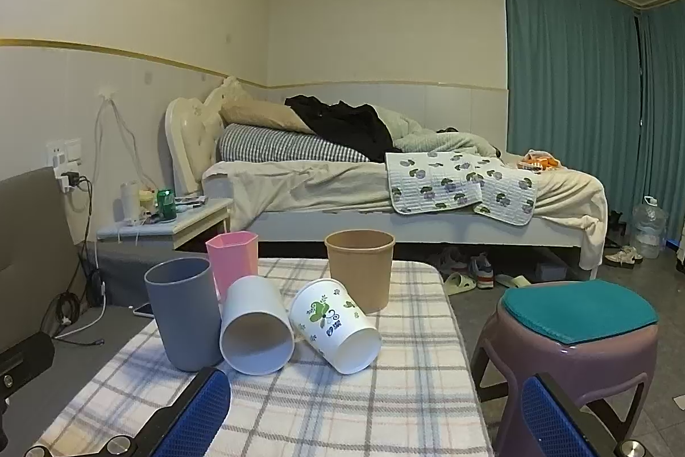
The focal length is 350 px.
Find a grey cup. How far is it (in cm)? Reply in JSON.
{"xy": [185, 312], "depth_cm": 28.4}
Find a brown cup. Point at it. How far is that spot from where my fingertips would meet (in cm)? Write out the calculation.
Where the fingertips would meet: pixel (380, 366), depth ≈ 12.9 cm
Brown cup: pixel (361, 267), depth ≈ 40.9 cm
Forward = object depth - fingertip depth = 40.9 - 12.9 = 28.0 cm
Right of the fingertips ≈ -2.0 cm
Down from the fingertips ≈ -4.0 cm
Total distance = √(forward² + right² + down²) = √(28.0² + (-2.0)² + (-4.0)²) = 28.4 cm
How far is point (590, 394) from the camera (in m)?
0.429
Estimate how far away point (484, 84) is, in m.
2.598
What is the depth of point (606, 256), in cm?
203.1
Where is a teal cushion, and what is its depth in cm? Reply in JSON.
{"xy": [577, 332], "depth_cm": 45.6}
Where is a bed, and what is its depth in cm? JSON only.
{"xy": [406, 190], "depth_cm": 144.5}
